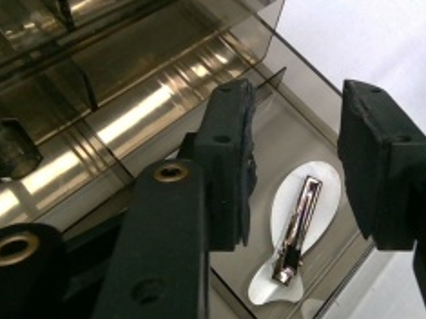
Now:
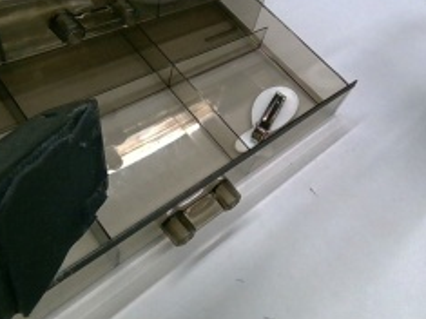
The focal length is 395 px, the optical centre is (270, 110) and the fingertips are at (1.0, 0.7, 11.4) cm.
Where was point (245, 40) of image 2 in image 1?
[257, 80]
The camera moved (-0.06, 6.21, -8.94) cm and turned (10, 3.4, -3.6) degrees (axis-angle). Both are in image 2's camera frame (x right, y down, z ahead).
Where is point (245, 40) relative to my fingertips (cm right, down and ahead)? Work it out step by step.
Match in image 1: (257, 80)
Lens distortion: small
Without the rotation = (257, 80) rotated by (-10, -3.4, 3.6) degrees = (233, 148)
Shift in y = 148 - 40 = 108 px
Pixels from centre = 148 - 110 = 38 px
Depth = (focal length * move down - pixels from centre * move ahead) / shift = (395 * 6.21 - 38 * (-8.94)) / 108 = (2452.95 - (-339.72)) / 108 = 2792.67 / 108 = 25.9 cm
Right of the camera = (x - centre x) * depth / focal length = (245 - 270) * 25.9 / 395 = -1.6 cm
Down from the camera = (y - centre y) * depth / focal length = (40 - 110) * 25.9 / 395 = -4.6 cm
From the fingertips = (right, down, depth) - fingertips = (-1.6, -4.6, 25.9) - (1.0, 0.7, 11.4) = (-2.6, -5.3, 14.5) cm
Would closing now pinch that exact spot? no
